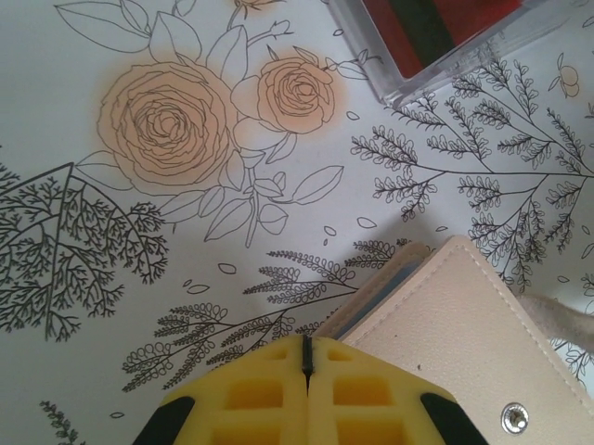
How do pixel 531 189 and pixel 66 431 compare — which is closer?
pixel 66 431

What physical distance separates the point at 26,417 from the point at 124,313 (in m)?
0.034

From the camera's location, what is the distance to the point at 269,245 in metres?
0.112

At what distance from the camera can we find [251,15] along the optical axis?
0.385ft

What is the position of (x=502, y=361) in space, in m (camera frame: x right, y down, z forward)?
(0.060, 0.041, 0.105)

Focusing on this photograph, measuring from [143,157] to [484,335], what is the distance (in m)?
0.113

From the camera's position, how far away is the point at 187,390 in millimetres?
67

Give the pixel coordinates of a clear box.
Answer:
(464, 63)

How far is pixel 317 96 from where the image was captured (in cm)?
12.1

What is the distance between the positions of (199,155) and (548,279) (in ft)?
0.452

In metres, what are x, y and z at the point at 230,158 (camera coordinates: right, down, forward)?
(-0.021, -0.020, 0.112)

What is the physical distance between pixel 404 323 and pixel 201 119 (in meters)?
0.085

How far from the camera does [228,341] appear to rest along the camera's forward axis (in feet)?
0.351

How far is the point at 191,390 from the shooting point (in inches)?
2.61

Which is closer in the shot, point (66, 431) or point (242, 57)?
point (66, 431)

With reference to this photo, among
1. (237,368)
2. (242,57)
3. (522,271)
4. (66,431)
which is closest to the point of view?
(237,368)

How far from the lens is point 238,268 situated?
0.110m

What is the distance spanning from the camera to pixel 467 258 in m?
0.108
